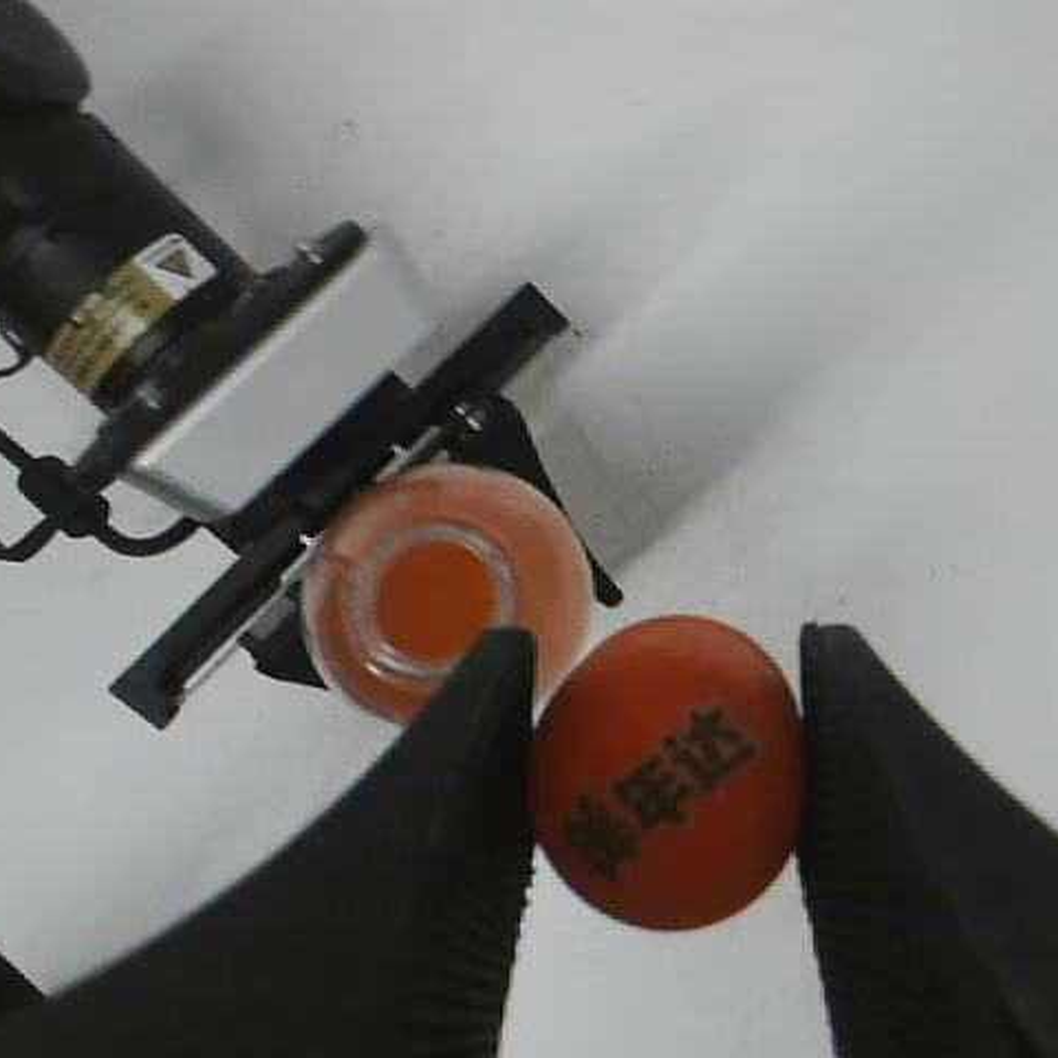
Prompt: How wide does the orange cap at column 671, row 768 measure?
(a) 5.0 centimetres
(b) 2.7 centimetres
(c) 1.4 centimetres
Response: (b) 2.7 centimetres

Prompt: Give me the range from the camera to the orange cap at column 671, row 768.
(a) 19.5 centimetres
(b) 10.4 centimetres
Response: (b) 10.4 centimetres

